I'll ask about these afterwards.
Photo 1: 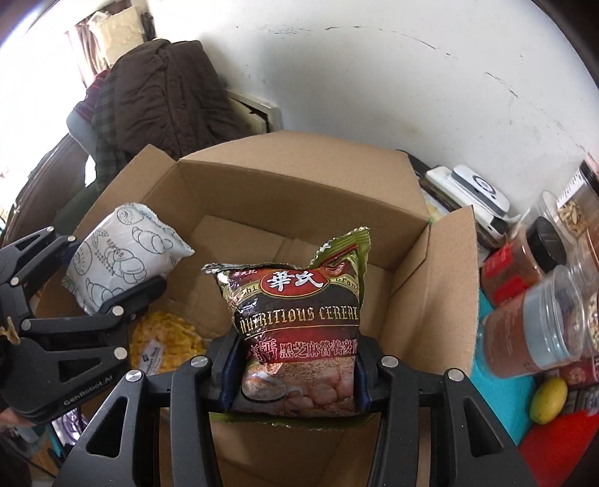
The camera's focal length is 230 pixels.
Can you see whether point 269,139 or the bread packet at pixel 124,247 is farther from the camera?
Point 269,139

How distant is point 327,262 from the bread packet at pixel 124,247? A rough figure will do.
12 centimetres

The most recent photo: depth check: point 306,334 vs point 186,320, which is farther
Point 186,320

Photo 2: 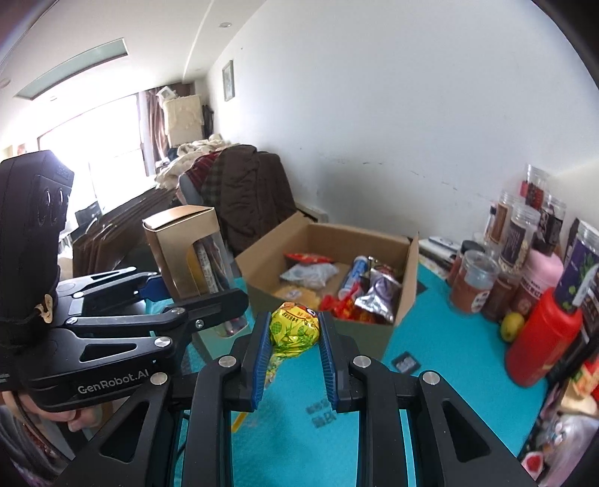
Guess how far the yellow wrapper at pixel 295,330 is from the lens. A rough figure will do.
10 centimetres

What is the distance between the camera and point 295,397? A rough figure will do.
27 centimetres

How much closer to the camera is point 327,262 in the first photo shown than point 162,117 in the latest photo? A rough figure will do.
226 centimetres

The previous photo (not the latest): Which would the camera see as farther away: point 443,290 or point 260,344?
Point 443,290

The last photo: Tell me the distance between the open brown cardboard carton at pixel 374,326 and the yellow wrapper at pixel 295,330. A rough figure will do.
20 centimetres

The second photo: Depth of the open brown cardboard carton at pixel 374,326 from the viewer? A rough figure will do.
27 centimetres

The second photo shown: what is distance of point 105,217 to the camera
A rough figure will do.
79 centimetres

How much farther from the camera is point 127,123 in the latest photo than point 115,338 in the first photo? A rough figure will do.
224 centimetres

